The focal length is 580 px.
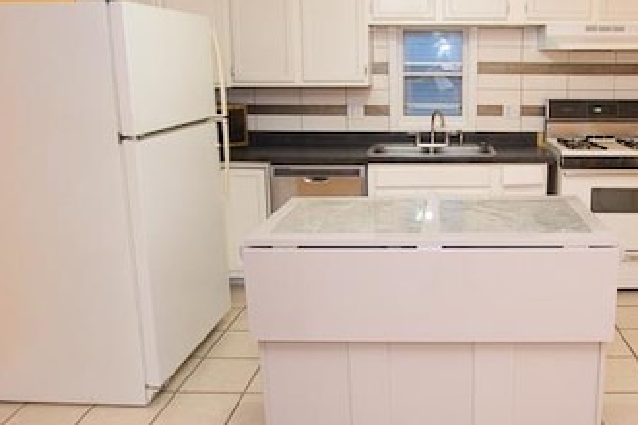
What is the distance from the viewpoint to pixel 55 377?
281 centimetres

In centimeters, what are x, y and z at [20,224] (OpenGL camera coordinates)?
(-119, -4, -267)

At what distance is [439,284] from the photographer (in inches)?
70.9

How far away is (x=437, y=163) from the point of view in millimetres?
3518

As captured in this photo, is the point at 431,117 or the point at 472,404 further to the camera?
the point at 431,117

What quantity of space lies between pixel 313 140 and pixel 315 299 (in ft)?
8.02

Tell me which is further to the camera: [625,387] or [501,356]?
[625,387]

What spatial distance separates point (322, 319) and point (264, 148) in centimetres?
238

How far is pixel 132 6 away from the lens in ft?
7.83

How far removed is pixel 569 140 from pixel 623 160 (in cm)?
51

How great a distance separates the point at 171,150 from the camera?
273 centimetres

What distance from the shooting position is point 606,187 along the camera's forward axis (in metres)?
3.29

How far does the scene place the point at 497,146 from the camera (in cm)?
389

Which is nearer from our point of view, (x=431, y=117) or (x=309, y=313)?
(x=309, y=313)

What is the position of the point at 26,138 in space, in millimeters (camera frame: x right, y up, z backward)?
(-1133, 303, -2563)

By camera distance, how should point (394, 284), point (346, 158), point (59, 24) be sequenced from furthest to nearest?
point (346, 158) → point (59, 24) → point (394, 284)

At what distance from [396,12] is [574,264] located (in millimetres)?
2438

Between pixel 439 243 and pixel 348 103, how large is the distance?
249 centimetres

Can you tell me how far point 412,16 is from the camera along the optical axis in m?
3.61

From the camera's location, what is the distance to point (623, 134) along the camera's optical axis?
12.4 ft

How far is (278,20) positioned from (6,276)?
2.11 meters

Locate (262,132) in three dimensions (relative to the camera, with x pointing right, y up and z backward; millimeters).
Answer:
(-370, 578, -4275)

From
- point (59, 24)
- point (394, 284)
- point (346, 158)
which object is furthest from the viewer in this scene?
point (346, 158)
